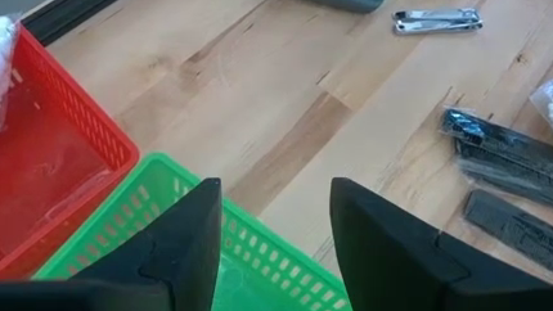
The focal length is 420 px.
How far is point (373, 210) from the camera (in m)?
0.09
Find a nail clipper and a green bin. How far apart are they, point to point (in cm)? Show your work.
Nail clipper: at (437, 18), depth ≈ 37.2 cm
Green bin: at (255, 273), depth ≈ 25.4 cm
Difference across the image ≈ 24.9 cm
Depth difference = 37.2 − 25.4 = 11.8 cm
Distance = √(difference across the image² + depth difference²) = √(24.9² + 11.8²) = 27.6 cm
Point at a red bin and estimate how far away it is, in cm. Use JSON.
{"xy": [25, 181], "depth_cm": 28.6}
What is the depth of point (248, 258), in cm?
25.0
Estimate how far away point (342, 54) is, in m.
0.36
